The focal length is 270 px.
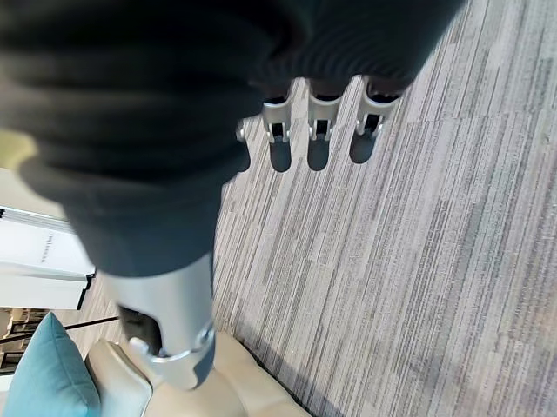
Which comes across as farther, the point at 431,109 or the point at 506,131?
the point at 431,109

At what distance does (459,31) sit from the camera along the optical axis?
659 millimetres

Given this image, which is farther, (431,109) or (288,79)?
(431,109)

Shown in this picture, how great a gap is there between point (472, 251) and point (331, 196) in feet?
1.217

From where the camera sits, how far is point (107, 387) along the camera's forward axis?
663 mm

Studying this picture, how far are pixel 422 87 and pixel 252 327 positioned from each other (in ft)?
2.812

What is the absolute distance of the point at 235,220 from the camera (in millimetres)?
1117

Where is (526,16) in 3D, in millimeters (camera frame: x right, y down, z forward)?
(556, -437, 565)

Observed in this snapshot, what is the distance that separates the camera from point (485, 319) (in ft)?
1.706

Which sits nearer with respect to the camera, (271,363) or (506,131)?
(506,131)

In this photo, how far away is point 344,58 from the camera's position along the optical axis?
0.063 meters

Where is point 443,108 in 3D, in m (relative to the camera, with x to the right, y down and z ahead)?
(0.419, -0.268, 0.649)

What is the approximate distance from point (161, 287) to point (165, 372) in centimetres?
6.6

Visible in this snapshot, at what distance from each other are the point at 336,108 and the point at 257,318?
88.3cm

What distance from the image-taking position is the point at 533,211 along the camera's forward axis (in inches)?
19.78

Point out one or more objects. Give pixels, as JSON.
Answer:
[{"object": "white sign board", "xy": [39, 255]}]

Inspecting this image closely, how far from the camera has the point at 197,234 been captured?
0.064m

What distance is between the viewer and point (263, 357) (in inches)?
34.36
